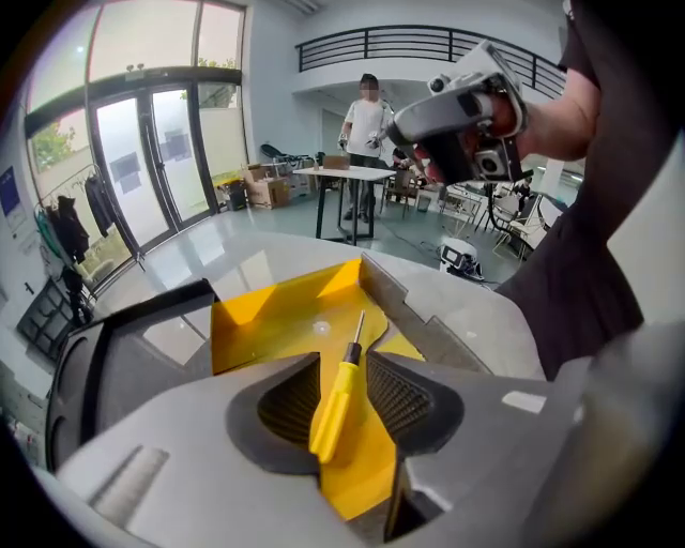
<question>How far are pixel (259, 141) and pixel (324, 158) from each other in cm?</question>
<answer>Roughly 253 cm</answer>
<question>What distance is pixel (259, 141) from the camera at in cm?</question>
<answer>Roughly 248 cm</answer>
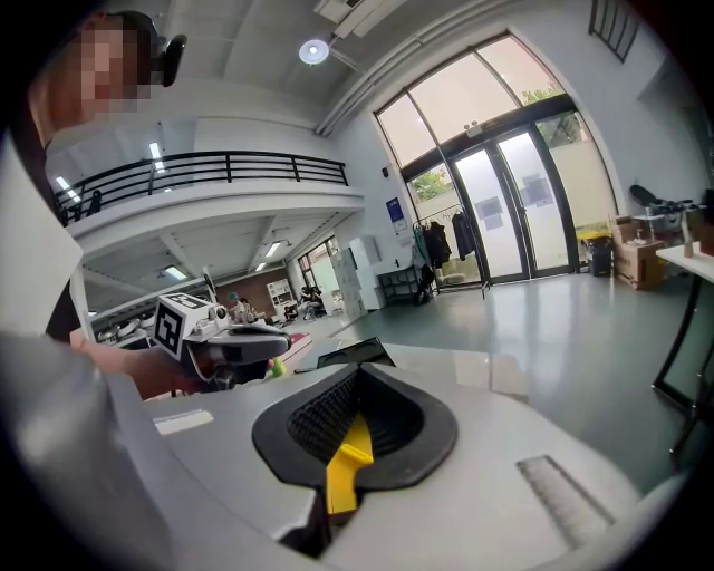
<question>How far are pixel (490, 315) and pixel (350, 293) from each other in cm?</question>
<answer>Roughly 312 cm</answer>
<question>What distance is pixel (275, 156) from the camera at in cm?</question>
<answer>Roughly 269 cm</answer>
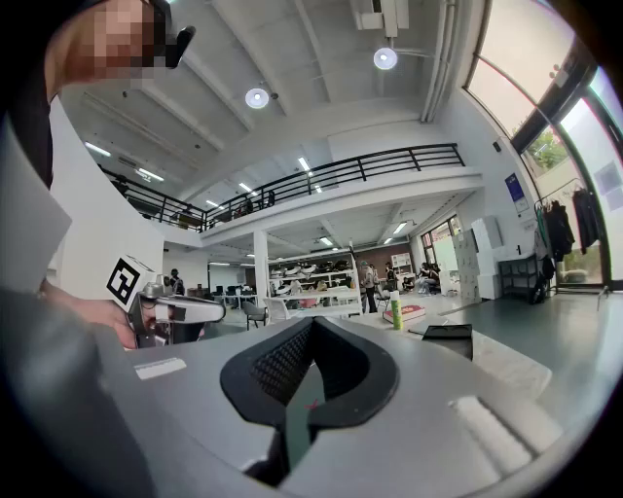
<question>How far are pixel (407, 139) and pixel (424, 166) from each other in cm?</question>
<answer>Roughly 100 cm</answer>
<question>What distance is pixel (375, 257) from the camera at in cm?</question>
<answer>Roughly 599 cm</answer>
